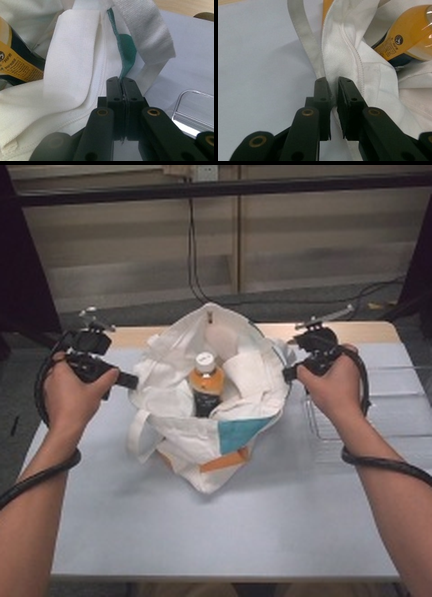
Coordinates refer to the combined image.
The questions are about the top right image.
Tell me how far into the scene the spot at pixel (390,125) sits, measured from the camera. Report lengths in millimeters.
Roughly 63 millimeters.
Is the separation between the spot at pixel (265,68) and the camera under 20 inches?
Yes.
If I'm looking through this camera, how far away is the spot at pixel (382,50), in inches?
Roughly 7.5 inches.
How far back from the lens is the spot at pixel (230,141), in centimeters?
Roughly 18.8 centimeters.
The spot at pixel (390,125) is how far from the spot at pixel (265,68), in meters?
Roughly 0.206 meters.
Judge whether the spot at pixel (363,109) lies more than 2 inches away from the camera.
Yes.
